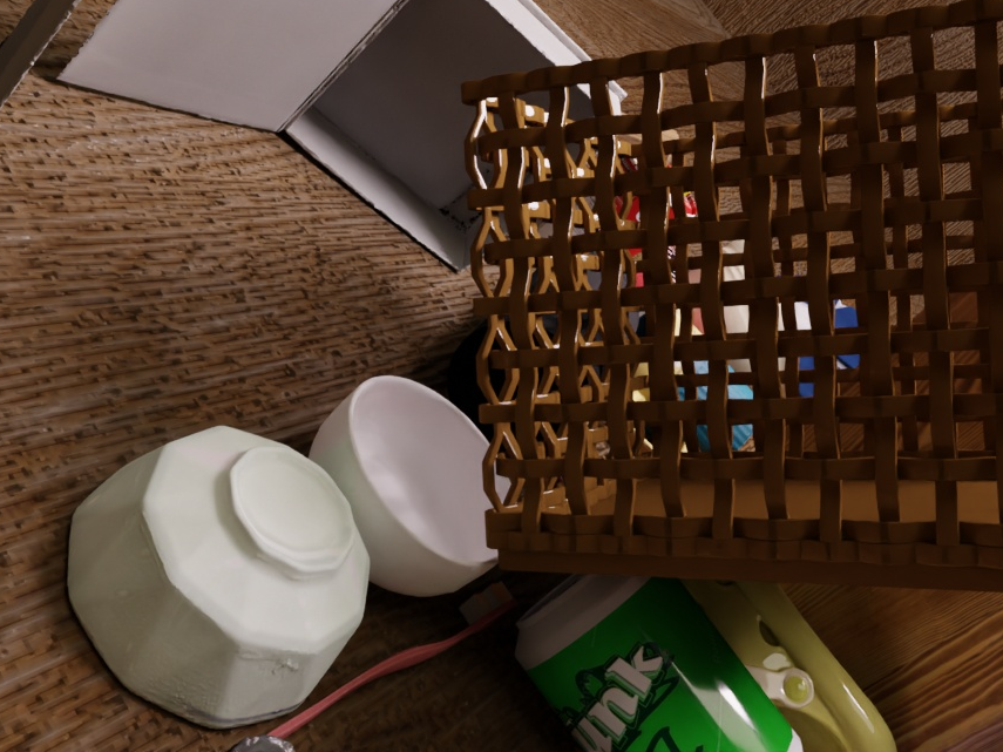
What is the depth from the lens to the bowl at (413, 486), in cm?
50.8
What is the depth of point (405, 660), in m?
0.461
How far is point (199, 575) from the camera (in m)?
0.382
